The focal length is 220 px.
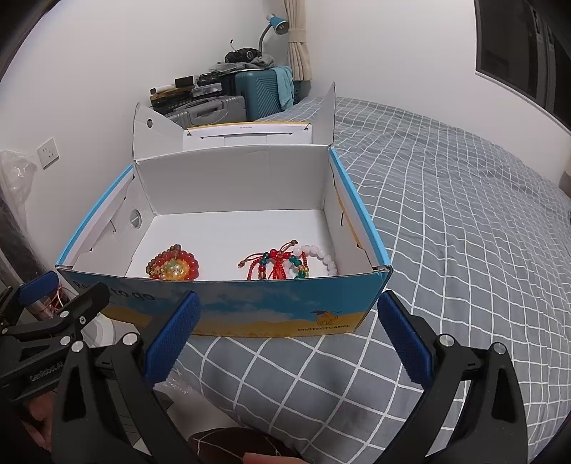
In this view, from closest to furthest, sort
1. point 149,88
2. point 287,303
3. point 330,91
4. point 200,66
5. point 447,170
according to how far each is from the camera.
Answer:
point 287,303
point 330,91
point 447,170
point 149,88
point 200,66

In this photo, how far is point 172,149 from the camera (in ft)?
1.485

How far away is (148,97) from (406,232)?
1088 mm

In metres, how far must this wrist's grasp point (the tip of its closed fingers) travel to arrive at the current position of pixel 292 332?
0.107

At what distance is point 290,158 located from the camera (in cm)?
32.7

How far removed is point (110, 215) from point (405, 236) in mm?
470

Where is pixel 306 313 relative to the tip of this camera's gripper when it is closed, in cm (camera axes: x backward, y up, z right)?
(-5.4, -3.5, 1.2)

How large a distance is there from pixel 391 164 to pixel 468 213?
276 millimetres

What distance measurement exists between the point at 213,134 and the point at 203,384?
54.7 cm

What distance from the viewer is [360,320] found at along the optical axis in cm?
20.7

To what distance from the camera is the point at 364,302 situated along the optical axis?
0.177 m

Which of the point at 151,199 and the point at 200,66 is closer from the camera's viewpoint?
the point at 151,199

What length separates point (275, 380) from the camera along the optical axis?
0.187m

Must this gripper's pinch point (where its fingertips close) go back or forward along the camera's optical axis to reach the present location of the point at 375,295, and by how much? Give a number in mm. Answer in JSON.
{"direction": "forward", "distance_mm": 43}

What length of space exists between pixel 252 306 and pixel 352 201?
141mm

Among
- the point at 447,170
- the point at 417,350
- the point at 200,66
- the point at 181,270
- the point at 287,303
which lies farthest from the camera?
the point at 200,66

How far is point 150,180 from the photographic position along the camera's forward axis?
0.326m

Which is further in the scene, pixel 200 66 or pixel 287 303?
pixel 200 66

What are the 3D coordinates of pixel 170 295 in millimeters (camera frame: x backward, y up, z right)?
(-155, -51, -99)

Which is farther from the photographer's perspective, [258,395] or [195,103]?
[195,103]

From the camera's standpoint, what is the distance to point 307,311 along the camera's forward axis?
179 mm

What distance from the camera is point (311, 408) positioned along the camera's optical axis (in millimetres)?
163

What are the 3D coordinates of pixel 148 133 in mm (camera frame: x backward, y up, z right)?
(-336, 196, -284)

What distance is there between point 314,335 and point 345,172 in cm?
19.3

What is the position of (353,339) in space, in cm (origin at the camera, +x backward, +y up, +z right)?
(-21.5, -11.8, 6.8)

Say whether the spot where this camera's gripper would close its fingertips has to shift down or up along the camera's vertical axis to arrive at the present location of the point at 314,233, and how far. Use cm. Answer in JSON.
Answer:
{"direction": "up", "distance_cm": 3.6}

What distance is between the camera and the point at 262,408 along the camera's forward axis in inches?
6.84
